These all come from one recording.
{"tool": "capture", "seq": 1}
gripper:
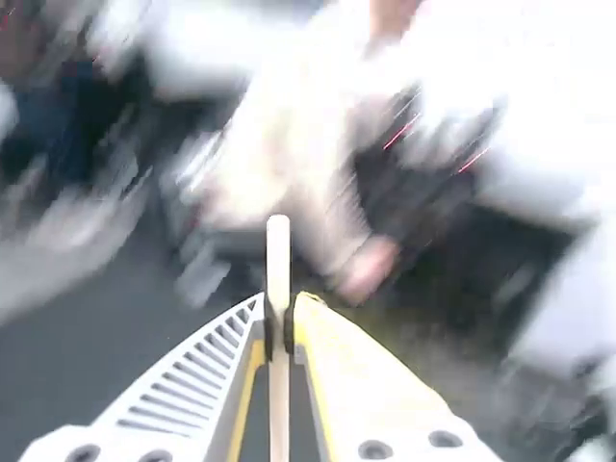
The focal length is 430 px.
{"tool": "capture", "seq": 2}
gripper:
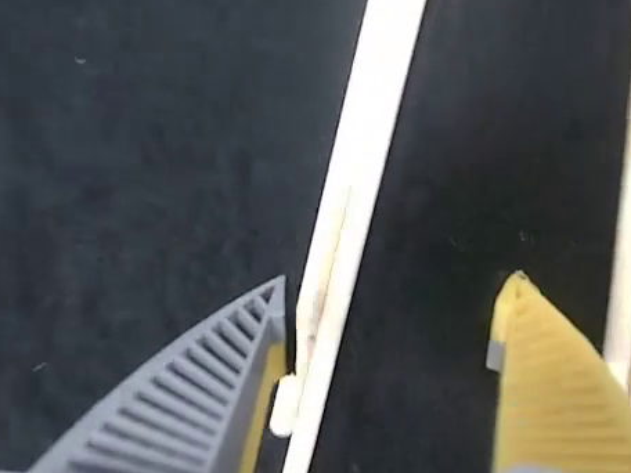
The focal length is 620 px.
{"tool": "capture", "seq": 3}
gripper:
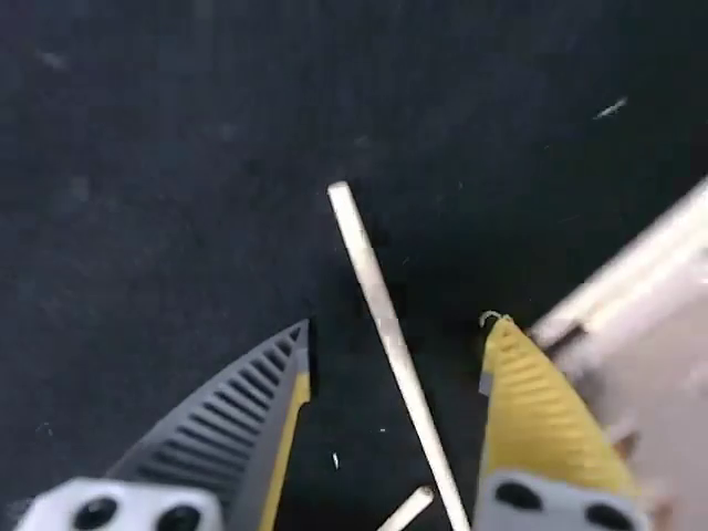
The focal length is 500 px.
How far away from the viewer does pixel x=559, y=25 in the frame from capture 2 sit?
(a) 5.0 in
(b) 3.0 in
(a)
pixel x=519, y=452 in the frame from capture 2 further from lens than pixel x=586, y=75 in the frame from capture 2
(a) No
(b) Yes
(a)
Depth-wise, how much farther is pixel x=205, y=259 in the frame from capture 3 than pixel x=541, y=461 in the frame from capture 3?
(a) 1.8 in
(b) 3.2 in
(a)
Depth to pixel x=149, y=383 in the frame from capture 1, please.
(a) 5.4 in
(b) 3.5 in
(b)
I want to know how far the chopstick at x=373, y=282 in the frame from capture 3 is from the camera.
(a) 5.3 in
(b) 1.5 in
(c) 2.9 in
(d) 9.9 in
(a)
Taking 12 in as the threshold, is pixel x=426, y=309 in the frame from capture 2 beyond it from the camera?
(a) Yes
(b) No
(b)
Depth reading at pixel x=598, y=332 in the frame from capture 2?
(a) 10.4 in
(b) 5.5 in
(b)
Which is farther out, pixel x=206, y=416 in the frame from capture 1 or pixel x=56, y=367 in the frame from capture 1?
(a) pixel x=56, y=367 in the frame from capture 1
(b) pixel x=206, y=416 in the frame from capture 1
(a)
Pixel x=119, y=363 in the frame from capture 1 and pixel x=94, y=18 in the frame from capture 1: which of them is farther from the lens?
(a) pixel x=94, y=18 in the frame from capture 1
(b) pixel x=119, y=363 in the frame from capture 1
(a)
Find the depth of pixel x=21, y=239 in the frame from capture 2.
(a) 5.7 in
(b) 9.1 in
(a)
